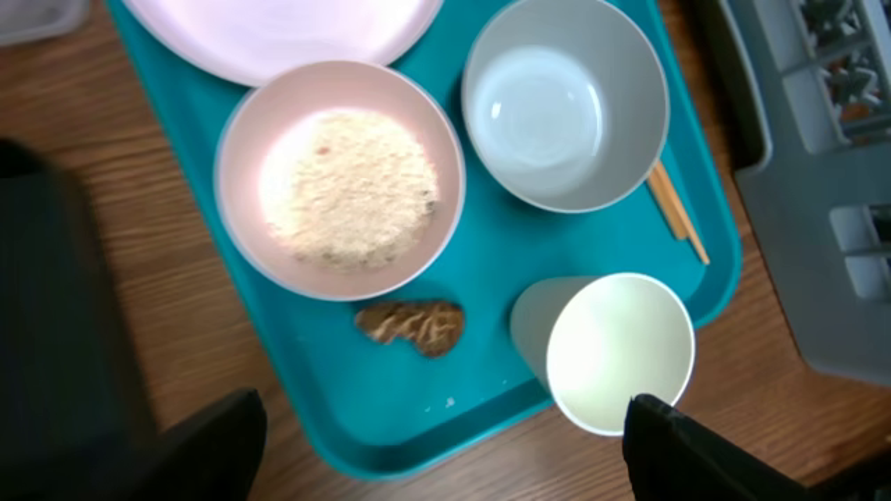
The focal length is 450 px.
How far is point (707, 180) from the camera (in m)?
0.302
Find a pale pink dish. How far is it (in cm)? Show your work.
Position in the image: (320, 88)
Edge pixels: (215, 180), (464, 180)
Span in pixels = 464 - 215 = 249 px
True span ≈ 12.2 cm
Depth = focal length · true span / span in pixels = 450 · 12.2 / 249 = 22.0 cm
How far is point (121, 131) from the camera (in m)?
0.251
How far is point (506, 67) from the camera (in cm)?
27.8
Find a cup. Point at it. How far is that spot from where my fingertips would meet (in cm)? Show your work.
Where the fingertips would meet: at (442, 411), depth ≈ 9.5 cm
Cup: at (602, 329), depth ≈ 24.8 cm
Forward = object depth - fingertip depth = 24.8 - 9.5 = 15.3 cm
Right of the fingertips ≈ 8.6 cm
Down from the fingertips ≈ 0.9 cm
Total distance = √(forward² + right² + down²) = √(15.3² + 8.6² + 0.9²) = 17.6 cm
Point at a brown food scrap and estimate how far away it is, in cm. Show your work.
Position in the image: (425, 322)
Edge pixels: (361, 329), (462, 329)
Span in pixels = 462 - 361 = 101 px
True span ≈ 5.8 cm
Depth = focal length · true span / span in pixels = 450 · 5.8 / 101 = 25.8 cm
